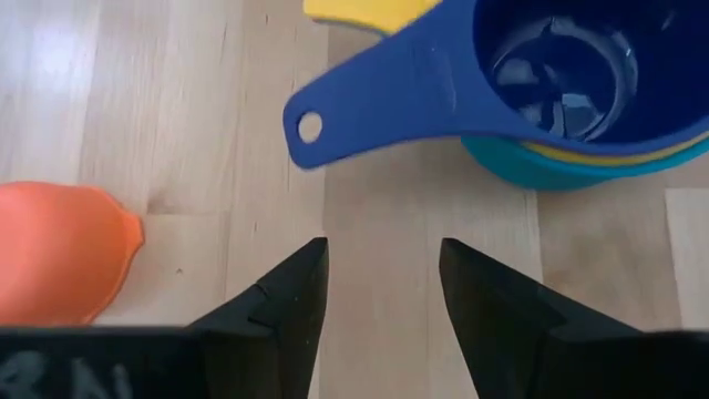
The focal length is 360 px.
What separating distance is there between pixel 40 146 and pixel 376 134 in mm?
206

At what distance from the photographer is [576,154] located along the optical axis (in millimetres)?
94

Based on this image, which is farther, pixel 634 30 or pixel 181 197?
pixel 181 197

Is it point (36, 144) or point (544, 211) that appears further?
point (36, 144)

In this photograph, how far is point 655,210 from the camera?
0.139 metres

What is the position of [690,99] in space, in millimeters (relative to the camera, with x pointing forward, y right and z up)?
(98, 93, 28)

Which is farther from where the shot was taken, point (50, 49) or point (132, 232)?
point (50, 49)

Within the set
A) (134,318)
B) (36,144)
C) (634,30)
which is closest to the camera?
(634,30)

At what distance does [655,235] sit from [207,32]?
8.99 inches

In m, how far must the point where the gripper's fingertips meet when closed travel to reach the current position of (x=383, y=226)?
0.048

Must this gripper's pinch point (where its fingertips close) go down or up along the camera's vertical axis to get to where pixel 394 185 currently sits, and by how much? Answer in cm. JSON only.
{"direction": "up", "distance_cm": 2.5}

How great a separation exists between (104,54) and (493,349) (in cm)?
24.3

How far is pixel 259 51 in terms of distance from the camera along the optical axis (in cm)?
18.5

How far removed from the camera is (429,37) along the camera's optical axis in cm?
10.0

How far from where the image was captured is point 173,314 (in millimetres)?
165

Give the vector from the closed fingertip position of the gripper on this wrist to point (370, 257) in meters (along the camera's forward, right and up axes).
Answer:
(0.046, -0.004, -0.006)

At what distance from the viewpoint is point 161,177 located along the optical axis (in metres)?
0.182

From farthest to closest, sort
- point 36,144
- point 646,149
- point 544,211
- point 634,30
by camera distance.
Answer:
point 36,144 > point 544,211 > point 634,30 > point 646,149

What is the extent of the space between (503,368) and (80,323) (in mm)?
192

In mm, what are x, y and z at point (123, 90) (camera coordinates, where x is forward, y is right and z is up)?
(197, -127, 60)

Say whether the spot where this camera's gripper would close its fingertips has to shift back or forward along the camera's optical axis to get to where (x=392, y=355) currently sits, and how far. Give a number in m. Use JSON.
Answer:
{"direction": "forward", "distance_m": 0.036}

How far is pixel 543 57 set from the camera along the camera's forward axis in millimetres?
134

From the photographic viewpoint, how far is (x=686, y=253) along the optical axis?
0.134 meters

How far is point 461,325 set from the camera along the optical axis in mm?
93

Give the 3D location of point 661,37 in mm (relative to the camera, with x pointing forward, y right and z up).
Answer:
(114, 98, 52)

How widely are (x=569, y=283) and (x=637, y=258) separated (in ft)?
0.087

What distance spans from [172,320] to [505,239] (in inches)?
5.98
